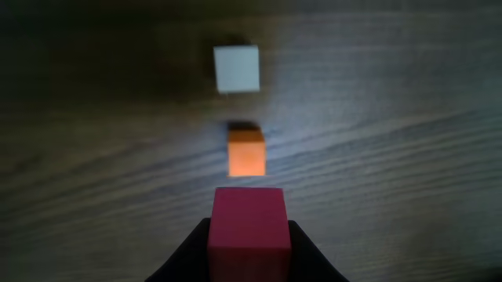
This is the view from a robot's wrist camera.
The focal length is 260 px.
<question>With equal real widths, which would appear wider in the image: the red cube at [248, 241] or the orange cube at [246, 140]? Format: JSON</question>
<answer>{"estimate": "the red cube"}</answer>
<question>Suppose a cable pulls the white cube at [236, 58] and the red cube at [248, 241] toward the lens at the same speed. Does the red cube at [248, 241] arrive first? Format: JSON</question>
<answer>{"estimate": "yes"}</answer>
